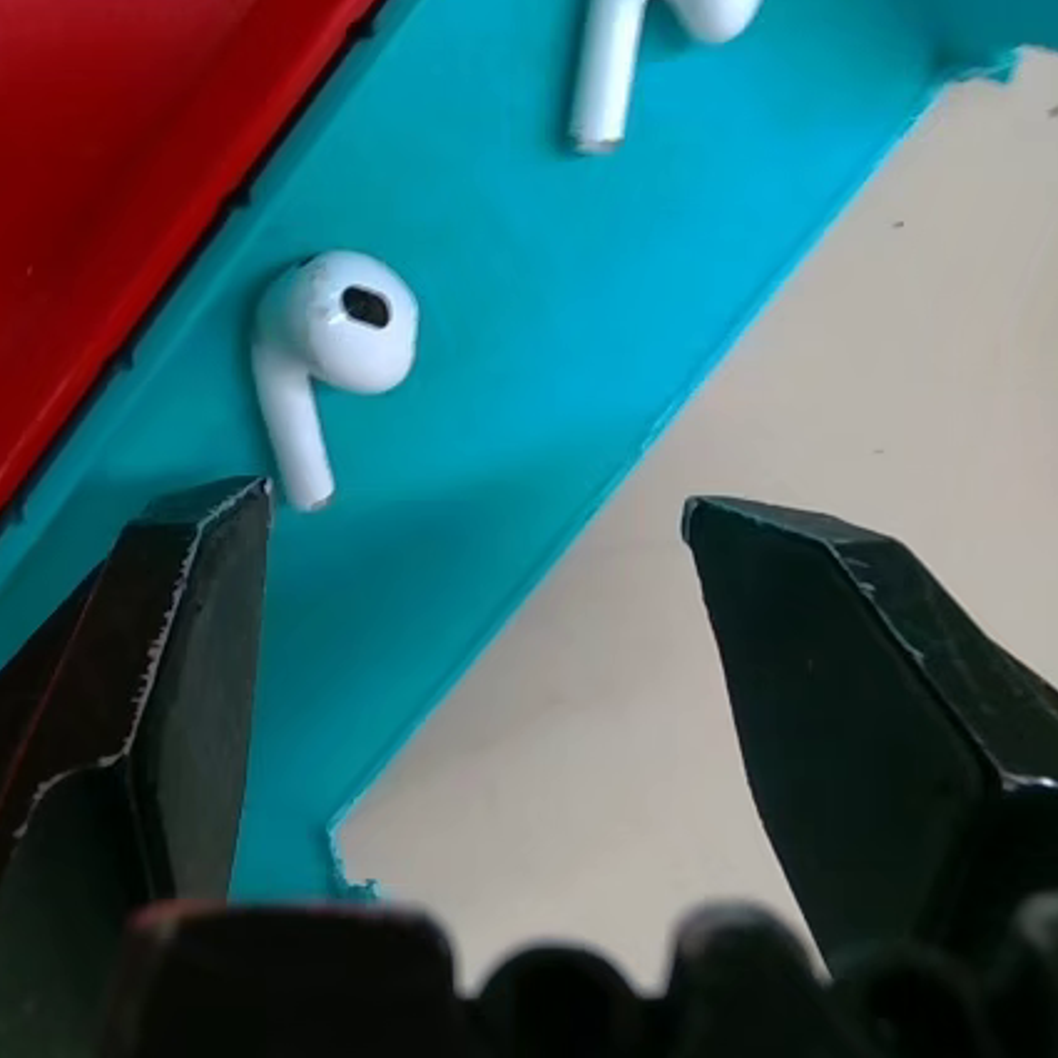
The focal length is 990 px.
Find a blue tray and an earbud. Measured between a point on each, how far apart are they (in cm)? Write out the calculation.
Blue tray: at (583, 285), depth ≈ 12.2 cm
Earbud: at (339, 317), depth ≈ 9.7 cm
Difference across the image ≈ 2.9 cm
Depth difference = 12.2 - 9.7 = 2.5 cm
Total distance = √(difference across the image² + depth difference²) = √(2.9² + 2.5²) = 3.8 cm
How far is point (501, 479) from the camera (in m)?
0.127
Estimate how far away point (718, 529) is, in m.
0.107
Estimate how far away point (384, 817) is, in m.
0.139
